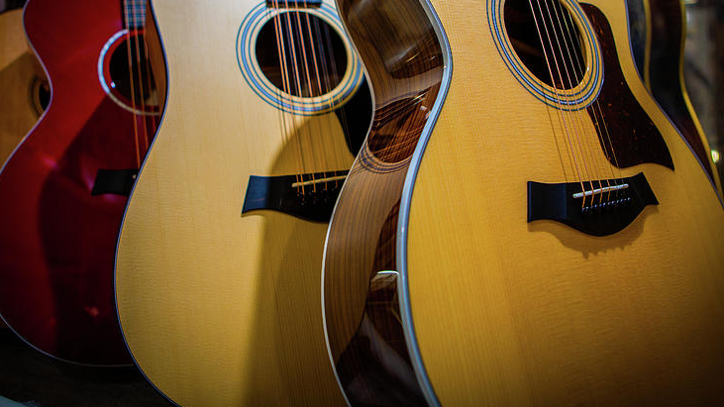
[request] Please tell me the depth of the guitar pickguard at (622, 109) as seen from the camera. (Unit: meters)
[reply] Approximately 0.613 m.
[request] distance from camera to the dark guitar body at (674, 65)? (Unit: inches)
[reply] 33.0 in.
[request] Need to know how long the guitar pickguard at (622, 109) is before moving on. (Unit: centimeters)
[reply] close to 17.0 cm
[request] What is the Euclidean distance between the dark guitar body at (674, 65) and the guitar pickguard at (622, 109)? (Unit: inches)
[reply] 11.5 in
